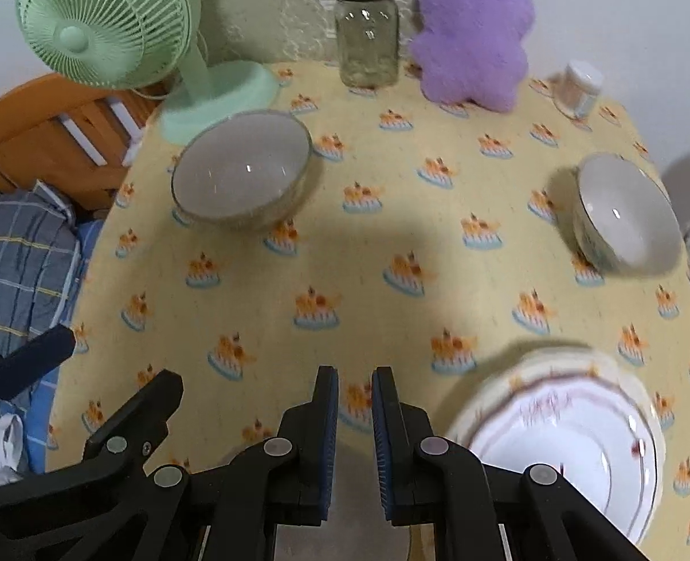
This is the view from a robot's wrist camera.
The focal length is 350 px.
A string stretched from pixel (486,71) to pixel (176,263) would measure 38.7 centimeters.
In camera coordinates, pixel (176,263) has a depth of 32.0 centimeters.
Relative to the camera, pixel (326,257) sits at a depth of 30.9 centimeters.
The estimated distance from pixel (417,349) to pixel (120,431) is 22.1 centimeters.
